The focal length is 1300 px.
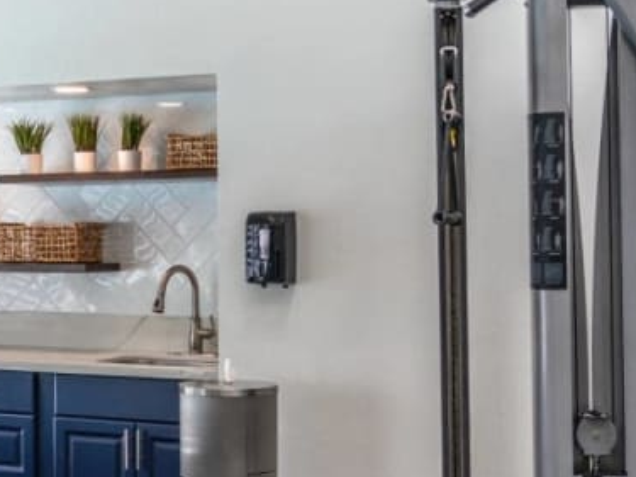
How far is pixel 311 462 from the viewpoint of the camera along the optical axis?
15.4 ft

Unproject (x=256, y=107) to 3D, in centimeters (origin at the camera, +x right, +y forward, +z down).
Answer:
(-23, 482, -47)

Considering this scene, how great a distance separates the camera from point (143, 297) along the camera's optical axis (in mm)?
5686

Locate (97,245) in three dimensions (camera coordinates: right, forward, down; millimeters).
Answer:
(-963, 5640, 25)

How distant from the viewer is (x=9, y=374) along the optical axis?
5.15 meters

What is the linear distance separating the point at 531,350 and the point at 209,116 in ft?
6.62

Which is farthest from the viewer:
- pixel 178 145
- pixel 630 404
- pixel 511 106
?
pixel 178 145

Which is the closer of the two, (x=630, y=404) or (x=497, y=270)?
(x=630, y=404)

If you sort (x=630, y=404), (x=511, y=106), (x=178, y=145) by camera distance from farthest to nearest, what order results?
(x=178, y=145)
(x=511, y=106)
(x=630, y=404)

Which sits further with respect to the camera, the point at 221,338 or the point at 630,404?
the point at 221,338

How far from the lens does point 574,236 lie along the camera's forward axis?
3826 millimetres

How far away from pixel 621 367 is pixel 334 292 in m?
1.19

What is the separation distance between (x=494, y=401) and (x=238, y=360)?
95cm

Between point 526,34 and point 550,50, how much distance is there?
45 centimetres

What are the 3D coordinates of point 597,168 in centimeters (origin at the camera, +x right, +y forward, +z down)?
(85, 420, -20)

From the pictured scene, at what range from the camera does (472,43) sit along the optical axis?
455cm

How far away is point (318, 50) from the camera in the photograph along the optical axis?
474cm

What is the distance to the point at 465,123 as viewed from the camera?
452cm

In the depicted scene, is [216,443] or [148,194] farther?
[148,194]

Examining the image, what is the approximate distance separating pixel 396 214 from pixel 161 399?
1137 millimetres

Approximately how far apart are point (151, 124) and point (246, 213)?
1029 mm

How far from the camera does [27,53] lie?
520 centimetres

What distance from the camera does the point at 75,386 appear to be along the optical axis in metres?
5.04
